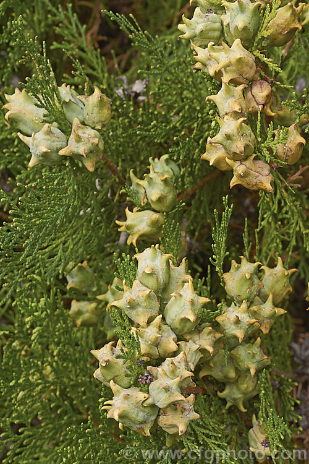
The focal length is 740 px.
The estimated depth of the yellow-brown ripening cone at (131, 409) from the camera is twenty-six centimetres.
The point at (65, 106) lies at roughly twenty-nine centimetres from the camera.
The estimated depth of the point at (201, 11) from the camera is twenty-nine centimetres.
The estimated depth of the point at (165, 335) from the camera is twenty-seven centimetres.
Measured from the camera, the point at (180, 373) is twenty-six centimetres away.
